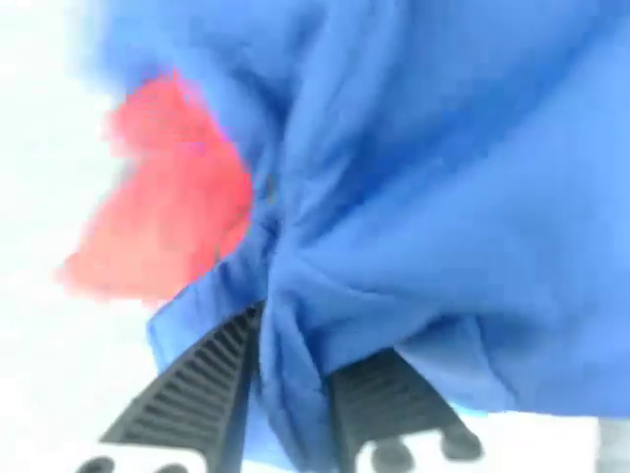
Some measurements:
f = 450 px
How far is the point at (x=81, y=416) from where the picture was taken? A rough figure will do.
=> 23 centimeters
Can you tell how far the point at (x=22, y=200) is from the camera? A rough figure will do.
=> 21 centimeters
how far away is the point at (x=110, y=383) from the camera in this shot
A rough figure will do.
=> 23 centimeters
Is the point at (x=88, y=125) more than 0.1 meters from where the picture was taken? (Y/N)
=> Y
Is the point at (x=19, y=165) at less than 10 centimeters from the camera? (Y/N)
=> N
